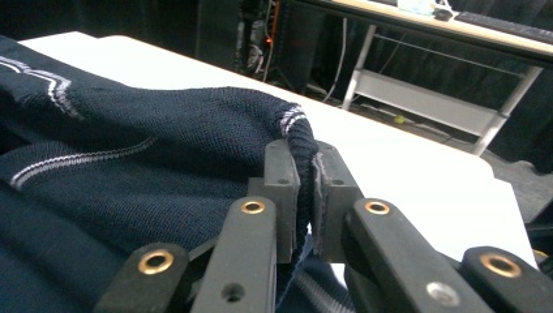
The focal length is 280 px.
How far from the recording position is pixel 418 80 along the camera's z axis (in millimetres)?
1614

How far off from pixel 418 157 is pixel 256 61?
5.772 feet

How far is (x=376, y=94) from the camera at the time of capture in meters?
1.611

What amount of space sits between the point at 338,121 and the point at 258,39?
5.529ft

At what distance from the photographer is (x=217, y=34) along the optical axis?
1.567 m

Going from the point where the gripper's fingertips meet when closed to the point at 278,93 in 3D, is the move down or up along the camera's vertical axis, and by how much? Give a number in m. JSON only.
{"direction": "up", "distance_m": 0.124}

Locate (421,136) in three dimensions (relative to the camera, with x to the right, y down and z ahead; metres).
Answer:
(0.926, -0.126, 1.793)

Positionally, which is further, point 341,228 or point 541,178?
point 541,178

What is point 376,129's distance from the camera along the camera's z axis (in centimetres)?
46.0

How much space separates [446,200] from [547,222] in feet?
3.605

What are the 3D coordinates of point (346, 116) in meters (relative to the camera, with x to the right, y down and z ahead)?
(0.120, -0.067, 0.484)

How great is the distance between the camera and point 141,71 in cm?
46.9

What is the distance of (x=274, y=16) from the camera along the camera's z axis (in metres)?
1.913

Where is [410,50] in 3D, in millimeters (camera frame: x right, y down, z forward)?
(738, -584, 1552)

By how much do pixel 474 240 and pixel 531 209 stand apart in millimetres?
1618

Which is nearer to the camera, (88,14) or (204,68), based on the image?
(204,68)

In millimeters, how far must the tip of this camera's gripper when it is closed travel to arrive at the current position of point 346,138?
296

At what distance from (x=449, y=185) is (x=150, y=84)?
1.437ft

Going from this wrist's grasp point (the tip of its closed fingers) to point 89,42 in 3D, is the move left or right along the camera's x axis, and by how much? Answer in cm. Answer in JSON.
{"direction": "left", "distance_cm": 36.2}

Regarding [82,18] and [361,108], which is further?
[361,108]

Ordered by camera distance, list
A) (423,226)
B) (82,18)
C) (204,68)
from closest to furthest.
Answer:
(423,226) < (204,68) < (82,18)

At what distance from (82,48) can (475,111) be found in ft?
5.366

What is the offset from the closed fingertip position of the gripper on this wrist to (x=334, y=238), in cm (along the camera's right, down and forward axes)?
(0.8, 1.7, -3.2)

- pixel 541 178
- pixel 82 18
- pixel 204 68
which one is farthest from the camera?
pixel 541 178

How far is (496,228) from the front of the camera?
0.954 ft

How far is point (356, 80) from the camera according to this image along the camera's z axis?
1.603 m

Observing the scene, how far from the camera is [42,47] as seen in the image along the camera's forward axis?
1.580 ft
